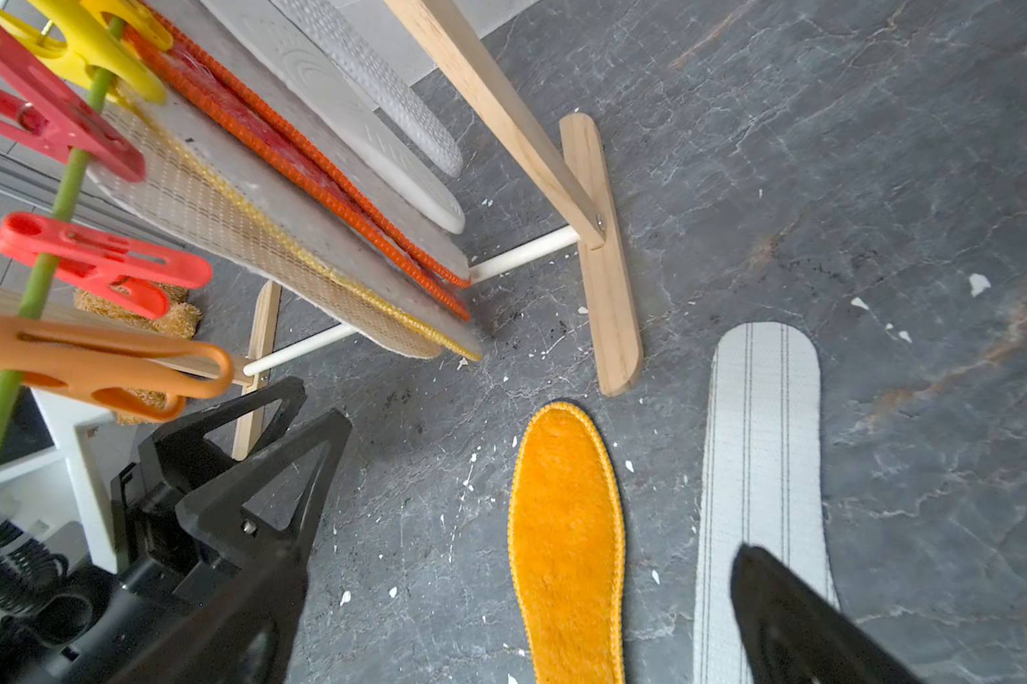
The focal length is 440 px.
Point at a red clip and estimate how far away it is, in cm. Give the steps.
Position in the image: (113, 265)
Edge pixels: (91, 293), (106, 234)
Apparent span = √((106 − 91)² + (293 − 234)²) = 61 px
Physical span ≈ 1.9 cm
Distance from the camera = focal length × physical span / apparent span = 440 × 1.9 / 61 = 13.7 cm
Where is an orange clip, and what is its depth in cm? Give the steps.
Position in the image: (74, 362)
Edge pixels: (85, 400), (97, 328)
Apparent span = √((97 − 85)² + (400 − 328)²) = 73 px
Physical span ≈ 2.0 cm
Distance from the camera = focal length × physical span / apparent span = 440 × 2.0 / 73 = 12.1 cm
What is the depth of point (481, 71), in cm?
20.4
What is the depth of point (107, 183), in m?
0.155
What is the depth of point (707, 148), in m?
0.317
